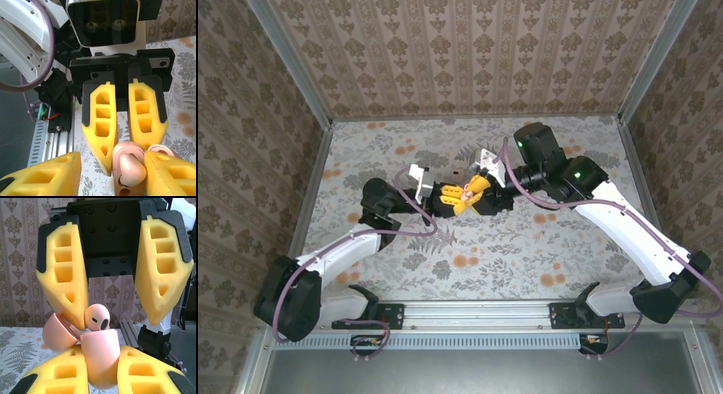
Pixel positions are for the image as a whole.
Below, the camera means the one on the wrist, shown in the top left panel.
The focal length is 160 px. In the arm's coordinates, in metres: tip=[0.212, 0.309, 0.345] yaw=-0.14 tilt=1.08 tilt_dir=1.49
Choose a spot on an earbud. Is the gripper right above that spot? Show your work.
Earbud: pixel (131, 168)
Spot straight below the gripper: (113, 160)
Offset right in the image: about 0.010 m
Offset up in the image: about -0.007 m
Image right, in the arm's axes = (cos(yaw), sin(yaw)) = (cos(-0.14), sin(-0.14)) = (0.990, -0.140)
Image up, in the arm's axes = (-sin(yaw), cos(yaw)) = (0.140, 0.990)
Move = offset right * image right + offset up * image up = 0.010 * (0.990, -0.140) + (-0.007) * (0.140, 0.990) = (0.009, -0.008) m
New position = tip + move = (0.212, 0.309) + (0.009, -0.008) = (0.221, 0.301) m
Distance to move = sqrt(0.009^2 + (-0.008)^2) = 0.012 m
Lined up (within 0.02 m)? 0.012 < 0.02, so yes
